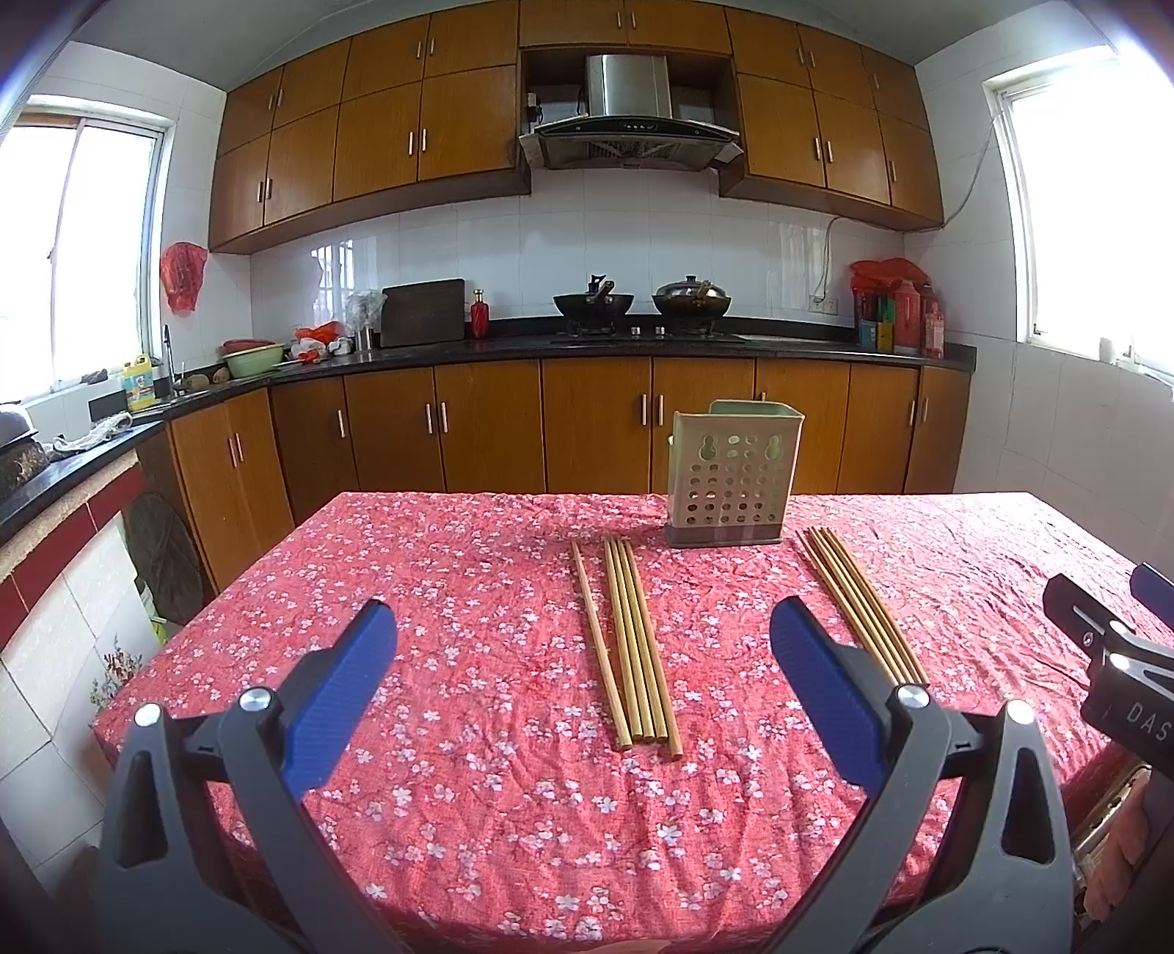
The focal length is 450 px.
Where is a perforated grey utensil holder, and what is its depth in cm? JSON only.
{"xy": [731, 459], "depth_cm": 42.1}
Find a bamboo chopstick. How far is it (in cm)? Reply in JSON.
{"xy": [613, 571], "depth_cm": 41.3}
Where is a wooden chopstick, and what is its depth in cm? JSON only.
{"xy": [588, 601], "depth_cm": 36.6}
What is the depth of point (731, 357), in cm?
147.4
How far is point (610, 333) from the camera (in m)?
1.673
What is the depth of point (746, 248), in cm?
183.9
